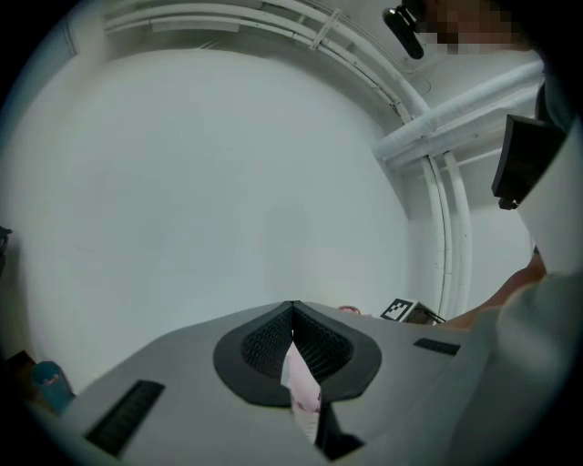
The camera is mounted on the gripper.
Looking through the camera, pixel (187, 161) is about 39.0 cm away.
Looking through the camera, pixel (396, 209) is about 98.4 cm away.
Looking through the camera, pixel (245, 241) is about 45.7 cm away.
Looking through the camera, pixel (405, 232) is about 103.5 cm away.
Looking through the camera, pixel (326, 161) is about 66.8 cm away.
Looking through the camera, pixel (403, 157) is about 81.2 cm away.
